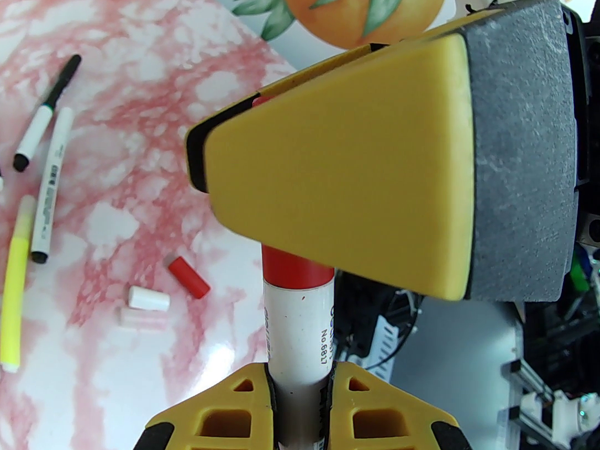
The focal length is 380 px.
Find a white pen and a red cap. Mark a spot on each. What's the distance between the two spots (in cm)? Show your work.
White pen: at (65, 115), depth ≈ 27.5 cm
Red cap: at (286, 270), depth ≈ 7.2 cm
Difference across the image ≈ 22.3 cm
Depth difference = 27.5 - 7.2 = 20.3 cm
Distance = √(difference across the image² + depth difference²) = √(22.3² + 20.3²) = 30.2 cm
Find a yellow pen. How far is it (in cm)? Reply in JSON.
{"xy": [11, 314], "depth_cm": 18.1}
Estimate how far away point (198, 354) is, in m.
0.277
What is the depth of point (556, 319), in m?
2.491
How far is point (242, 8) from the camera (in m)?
0.584
